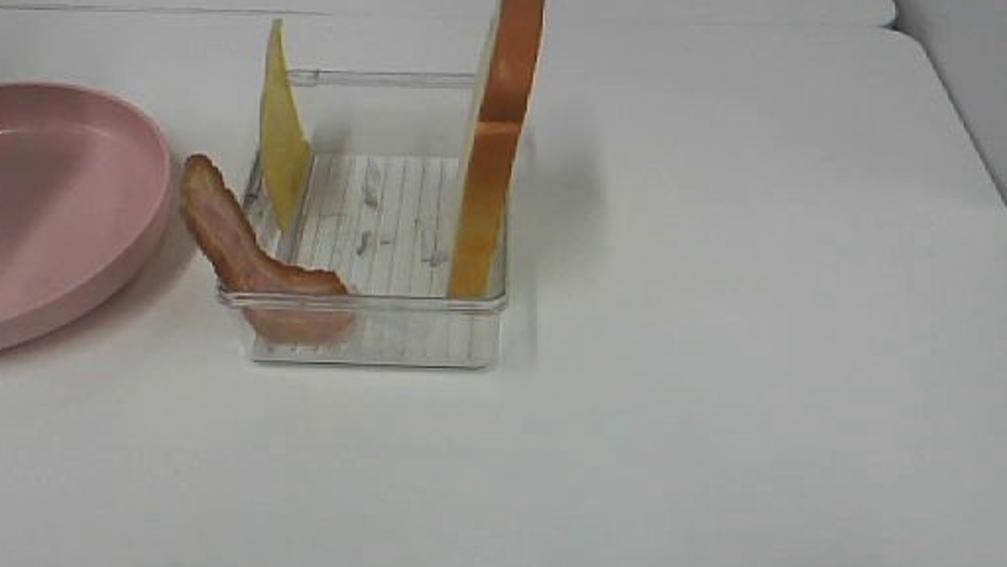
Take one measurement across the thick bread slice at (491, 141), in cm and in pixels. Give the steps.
Physical span: about 2.1 cm
Edge pixels: (469, 137), (517, 147)
Span in the image = sqrt((517 - 469)^2 + (147 - 137)^2) = 49 px
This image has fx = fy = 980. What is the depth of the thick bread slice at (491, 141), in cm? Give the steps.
Depth = focal length * physical span / span in the image = 980 * 2.1 / 49 = 42.0 cm
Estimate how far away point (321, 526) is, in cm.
41.7
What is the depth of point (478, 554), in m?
0.408
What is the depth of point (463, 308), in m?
0.441
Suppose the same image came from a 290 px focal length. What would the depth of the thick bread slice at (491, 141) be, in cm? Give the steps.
Depth = focal length * physical span / span in the image = 290 * 2.1 / 49 = 12.4 cm
